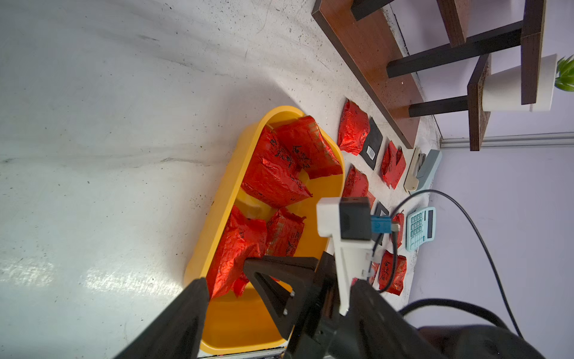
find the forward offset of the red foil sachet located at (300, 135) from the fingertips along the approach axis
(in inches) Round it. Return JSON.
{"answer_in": 7}
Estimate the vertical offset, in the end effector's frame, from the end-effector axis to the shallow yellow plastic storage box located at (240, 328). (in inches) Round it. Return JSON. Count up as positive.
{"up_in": -6}
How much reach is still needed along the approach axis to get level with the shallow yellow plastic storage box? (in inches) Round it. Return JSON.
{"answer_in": 3}
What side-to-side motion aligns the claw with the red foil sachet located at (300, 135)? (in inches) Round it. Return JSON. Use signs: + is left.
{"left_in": -1}
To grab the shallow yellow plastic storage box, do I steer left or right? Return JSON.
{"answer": "left"}
